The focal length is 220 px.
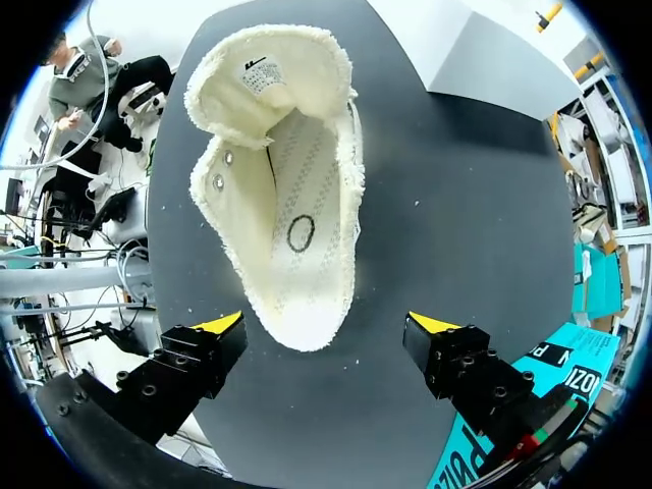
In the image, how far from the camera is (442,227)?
19.5cm

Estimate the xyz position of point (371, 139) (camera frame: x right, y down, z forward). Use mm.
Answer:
(44, -105, 199)

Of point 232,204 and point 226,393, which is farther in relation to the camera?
point 226,393

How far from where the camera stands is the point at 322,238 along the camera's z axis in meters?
0.183

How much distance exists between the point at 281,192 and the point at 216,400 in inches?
10.53

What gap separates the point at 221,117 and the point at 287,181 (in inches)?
3.88

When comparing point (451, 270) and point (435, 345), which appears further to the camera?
point (451, 270)

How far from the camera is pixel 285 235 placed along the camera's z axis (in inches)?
7.26

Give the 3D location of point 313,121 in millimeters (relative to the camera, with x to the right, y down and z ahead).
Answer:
(-14, -120, 190)

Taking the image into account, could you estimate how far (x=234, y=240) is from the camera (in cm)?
12.5

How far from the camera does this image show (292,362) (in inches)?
7.55

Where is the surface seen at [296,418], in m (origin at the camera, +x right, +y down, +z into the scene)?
(-0.036, 0.207, 0.188)

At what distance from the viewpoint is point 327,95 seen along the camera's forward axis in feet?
0.326

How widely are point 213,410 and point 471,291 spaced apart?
35.2 centimetres

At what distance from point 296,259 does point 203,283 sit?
0.359 feet

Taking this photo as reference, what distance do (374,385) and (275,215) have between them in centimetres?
20.1

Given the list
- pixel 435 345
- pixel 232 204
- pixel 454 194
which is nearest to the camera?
pixel 435 345

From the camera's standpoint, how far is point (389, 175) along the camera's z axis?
197 mm

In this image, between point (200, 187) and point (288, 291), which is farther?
point (288, 291)

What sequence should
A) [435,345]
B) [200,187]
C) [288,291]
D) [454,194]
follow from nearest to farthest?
1. [435,345]
2. [200,187]
3. [288,291]
4. [454,194]

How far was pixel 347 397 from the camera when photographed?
0.189 meters

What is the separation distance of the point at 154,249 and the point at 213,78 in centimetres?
21.8

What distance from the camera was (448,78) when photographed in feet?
0.556
